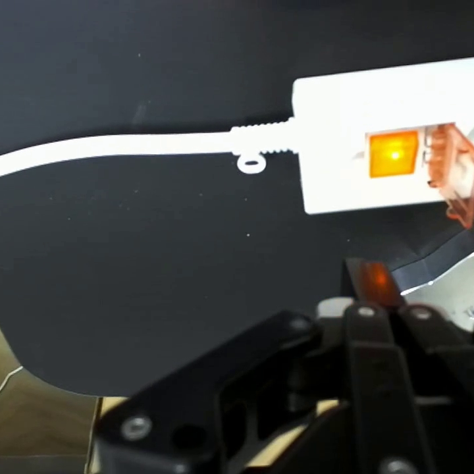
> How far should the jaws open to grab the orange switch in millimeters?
20
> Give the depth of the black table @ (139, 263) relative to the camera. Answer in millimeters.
292
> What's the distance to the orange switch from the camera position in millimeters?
202
